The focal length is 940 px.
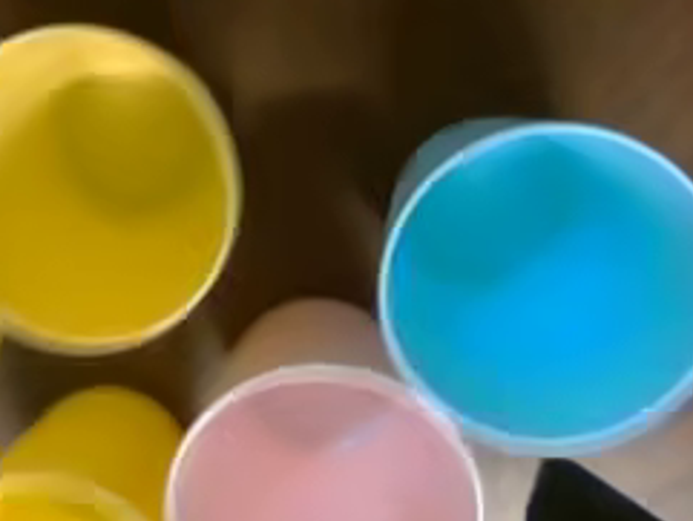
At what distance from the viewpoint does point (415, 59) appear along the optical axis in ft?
0.947

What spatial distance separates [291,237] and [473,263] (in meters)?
0.057

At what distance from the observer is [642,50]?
29.1 centimetres

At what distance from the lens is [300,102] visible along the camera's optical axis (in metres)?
0.291

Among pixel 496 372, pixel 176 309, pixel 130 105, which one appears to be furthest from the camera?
pixel 130 105

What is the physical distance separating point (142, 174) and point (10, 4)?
2.70 inches

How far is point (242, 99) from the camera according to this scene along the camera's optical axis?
29.0 centimetres

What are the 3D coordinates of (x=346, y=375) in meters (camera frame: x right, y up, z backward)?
(-0.001, -0.027, -0.231)

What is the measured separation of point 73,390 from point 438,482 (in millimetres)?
132

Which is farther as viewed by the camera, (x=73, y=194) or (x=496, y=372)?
(x=73, y=194)

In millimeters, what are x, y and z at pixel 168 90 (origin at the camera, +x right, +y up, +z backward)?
(-56, 54, -287)

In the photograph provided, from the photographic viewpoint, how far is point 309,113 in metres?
0.292

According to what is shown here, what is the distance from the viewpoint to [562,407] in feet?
0.801

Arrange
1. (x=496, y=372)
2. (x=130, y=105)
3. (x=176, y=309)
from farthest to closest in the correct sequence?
(x=130, y=105) → (x=496, y=372) → (x=176, y=309)

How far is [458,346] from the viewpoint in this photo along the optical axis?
278 mm

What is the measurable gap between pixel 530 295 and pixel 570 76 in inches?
2.63

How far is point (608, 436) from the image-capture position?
0.750ft

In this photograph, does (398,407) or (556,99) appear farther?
(556,99)

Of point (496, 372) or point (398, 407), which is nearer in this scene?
point (398, 407)

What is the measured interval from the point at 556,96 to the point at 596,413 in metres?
0.103

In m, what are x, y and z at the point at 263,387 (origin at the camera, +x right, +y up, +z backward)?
(-0.021, -0.030, -0.229)

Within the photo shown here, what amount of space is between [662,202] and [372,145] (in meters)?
0.088

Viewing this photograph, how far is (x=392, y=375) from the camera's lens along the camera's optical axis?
238mm
